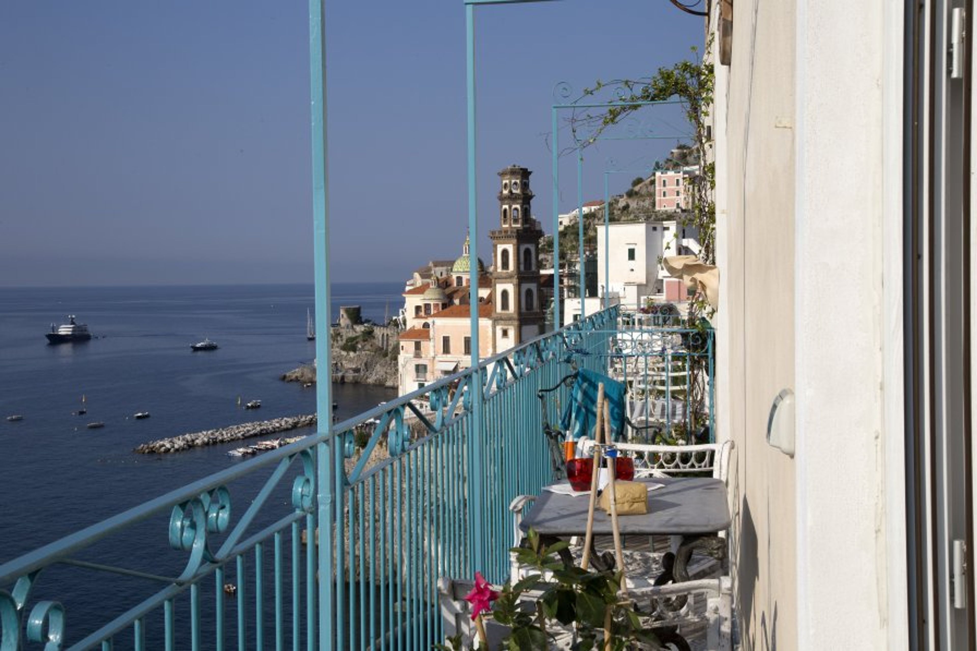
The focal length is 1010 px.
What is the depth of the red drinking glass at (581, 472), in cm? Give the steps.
Endpoints: (579, 457), (579, 491)
Physical size ≈ 13.7 cm
Size in the image = 491 − 457 = 34 px
Depth = focal length × physical size ÷ size in the image = 1010 × 13.7 ÷ 34 = 407.0 cm
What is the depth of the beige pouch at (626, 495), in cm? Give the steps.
Endpoints: (599, 497), (648, 497)
Physical size ≈ 17.3 cm
Size in the image = 648 − 599 = 49 px
Depth = focal length × physical size ÷ size in the image = 1010 × 17.3 ÷ 49 = 356.6 cm
